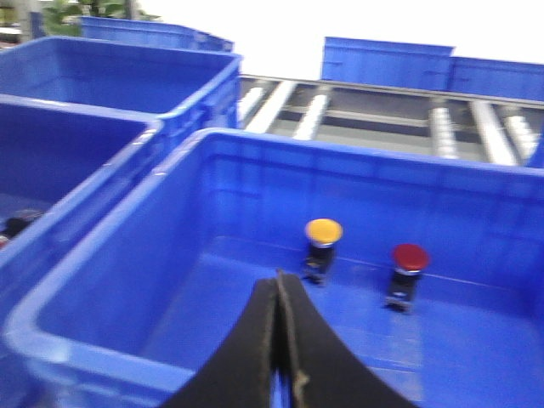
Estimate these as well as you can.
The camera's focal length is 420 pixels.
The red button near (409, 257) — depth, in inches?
17.9

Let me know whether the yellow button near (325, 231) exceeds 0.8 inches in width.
Yes.

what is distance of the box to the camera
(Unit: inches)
18.7

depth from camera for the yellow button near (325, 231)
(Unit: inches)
19.1

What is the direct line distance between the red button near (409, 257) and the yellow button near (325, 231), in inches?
3.8

